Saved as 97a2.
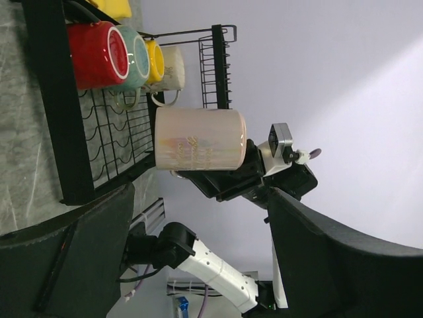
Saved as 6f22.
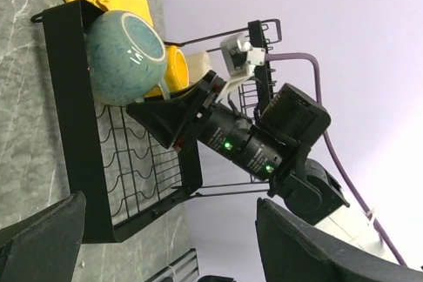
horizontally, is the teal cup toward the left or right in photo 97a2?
left
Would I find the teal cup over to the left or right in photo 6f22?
left
